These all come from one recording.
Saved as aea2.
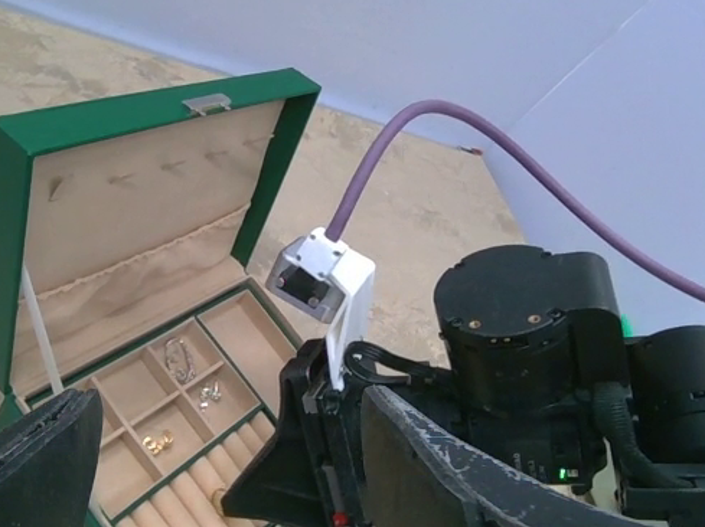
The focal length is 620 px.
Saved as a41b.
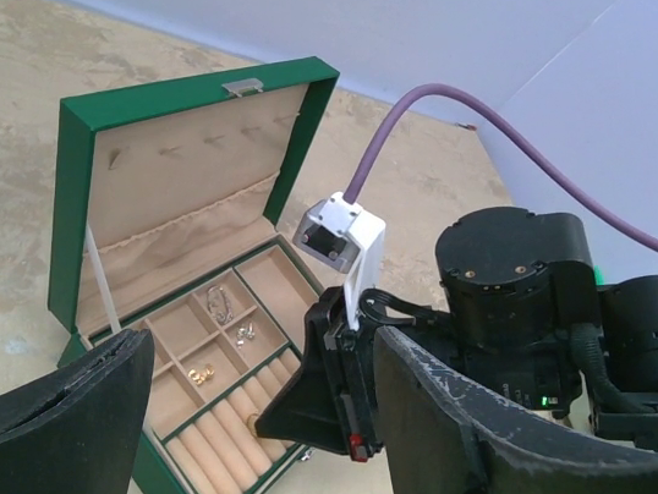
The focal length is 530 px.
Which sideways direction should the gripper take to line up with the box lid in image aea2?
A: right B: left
B
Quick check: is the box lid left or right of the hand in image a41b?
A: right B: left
B
